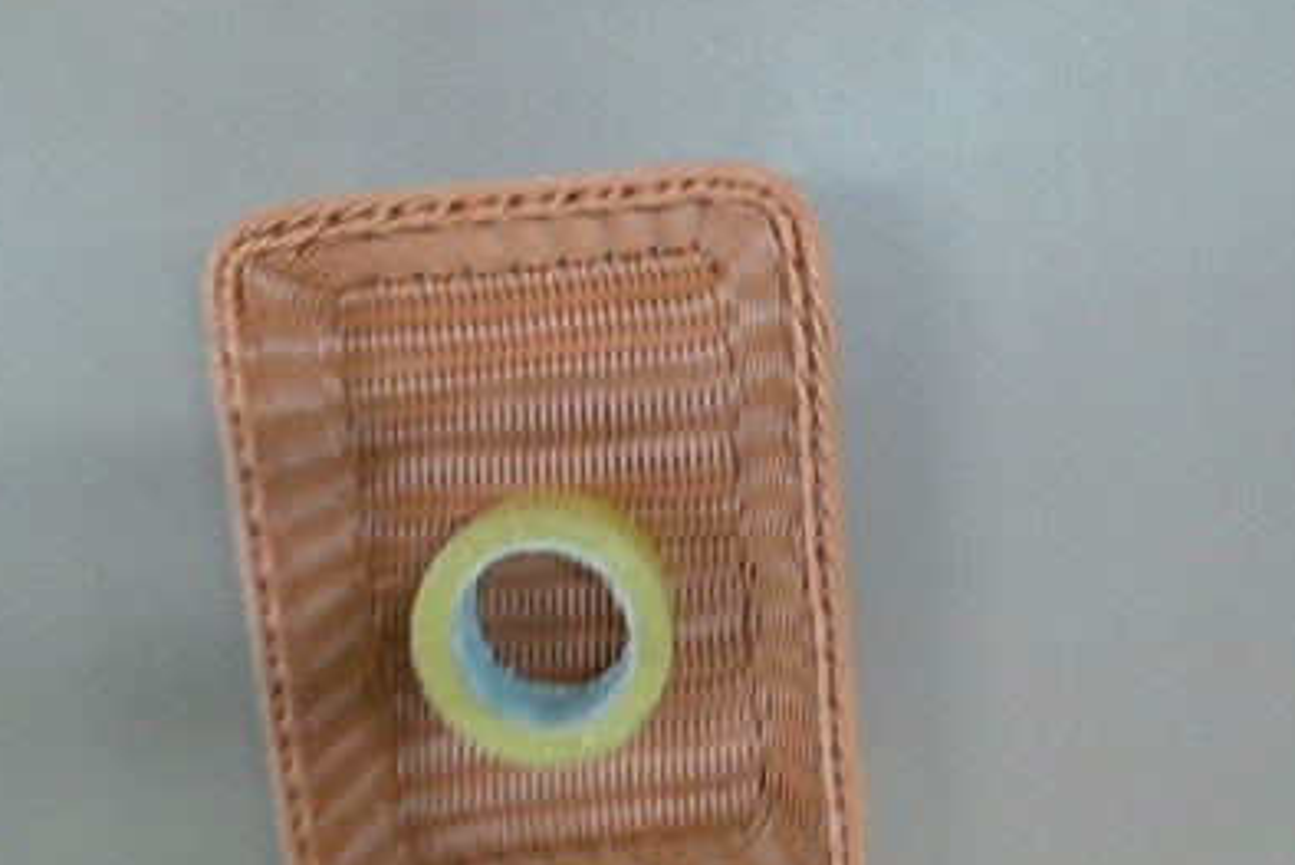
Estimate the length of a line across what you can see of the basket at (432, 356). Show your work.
True size ≈ 24.5 cm
Opposite edges: (249, 609), (842, 558)
Size in pixels = √((842 - 249)² + (609 - 558)²) = 595 px
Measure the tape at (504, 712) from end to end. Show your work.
True size ≈ 11.7 cm
Opposite edges: (542, 498), (542, 764)
Size in pixels = 764 - 498 = 266 px
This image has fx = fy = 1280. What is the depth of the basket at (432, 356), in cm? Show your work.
Distance from the camera = focal length · true size / size in pixels = 1280 · 24.5 / 595 = 52.7 cm
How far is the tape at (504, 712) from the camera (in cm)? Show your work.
Distance from the camera = focal length · true size / size in pixels = 1280 · 11.7 / 266 = 56.3 cm
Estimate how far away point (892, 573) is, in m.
0.585
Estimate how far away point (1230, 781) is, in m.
0.603
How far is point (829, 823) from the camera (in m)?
0.541
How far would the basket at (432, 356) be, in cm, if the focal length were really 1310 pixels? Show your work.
Distance from the camera = focal length · true size / size in pixels = 1310 · 24.5 / 595 = 53.9 cm
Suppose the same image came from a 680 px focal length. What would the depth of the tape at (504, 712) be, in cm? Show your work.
Distance from the camera = focal length · true size / size in pixels = 680 · 11.7 / 266 = 29.9 cm
